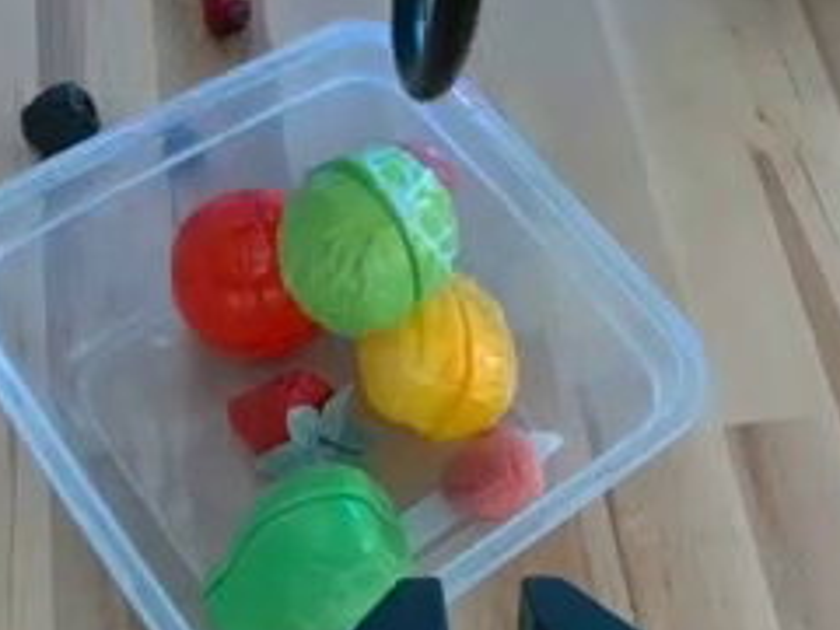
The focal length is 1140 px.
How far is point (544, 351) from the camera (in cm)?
39.3
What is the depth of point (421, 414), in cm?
33.8
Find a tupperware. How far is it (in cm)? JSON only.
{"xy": [54, 288], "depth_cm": 38.2}
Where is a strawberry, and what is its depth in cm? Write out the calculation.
Location: (264, 407)
Edges: (243, 437), (307, 373)
Size in pixels = √((307 − 243)² + (437 − 373)²) = 91 px
Physical size ≈ 2.9 cm
Depth = focal length × physical size / size in pixels = 1140 × 2.9 / 91 = 36.3 cm
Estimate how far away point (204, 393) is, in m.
0.372
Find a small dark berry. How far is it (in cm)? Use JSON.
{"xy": [61, 124], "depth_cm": 40.2}
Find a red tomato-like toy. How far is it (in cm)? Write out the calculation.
Location: (246, 320)
Edges: (215, 197), (257, 359)
Size in pixels = √((257 − 215)² + (359 − 197)²) = 167 px
Physical size ≈ 5.2 cm
Depth = focal length × physical size / size in pixels = 1140 × 5.2 / 167 = 35.5 cm
